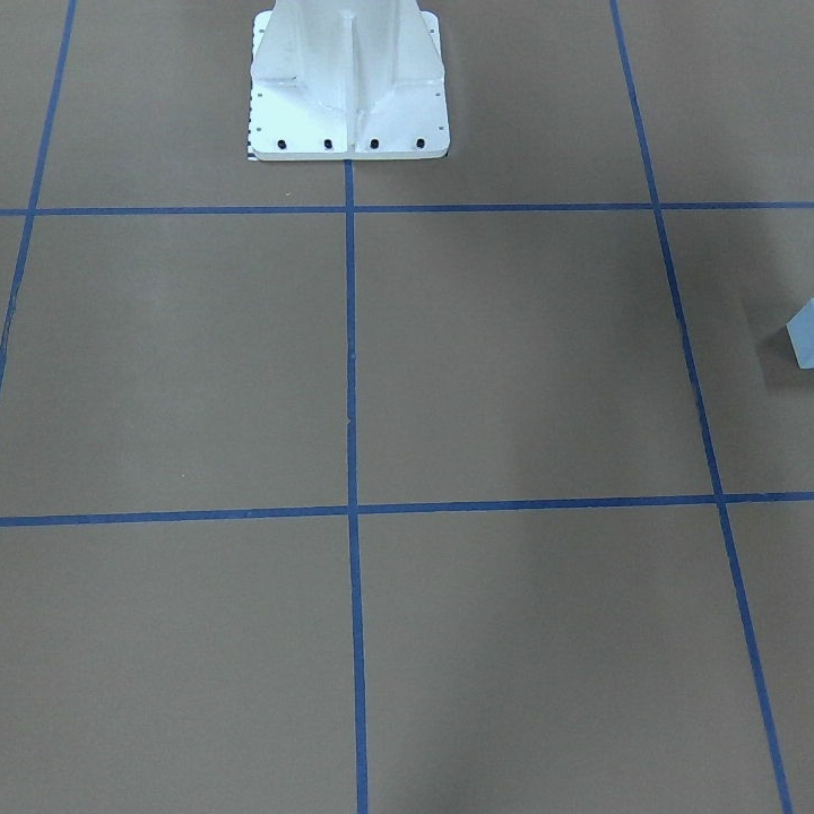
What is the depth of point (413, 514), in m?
0.83
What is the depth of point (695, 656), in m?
0.78
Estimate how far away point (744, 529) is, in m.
0.84
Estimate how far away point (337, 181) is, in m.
1.01
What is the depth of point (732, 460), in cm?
87.9
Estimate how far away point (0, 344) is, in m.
0.89
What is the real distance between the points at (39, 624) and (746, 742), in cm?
69.8
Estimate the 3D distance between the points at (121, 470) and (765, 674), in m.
0.70
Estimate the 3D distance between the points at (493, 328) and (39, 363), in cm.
52.4
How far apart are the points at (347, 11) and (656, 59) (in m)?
0.49
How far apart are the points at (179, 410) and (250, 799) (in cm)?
40.6
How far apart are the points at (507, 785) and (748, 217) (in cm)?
75.7
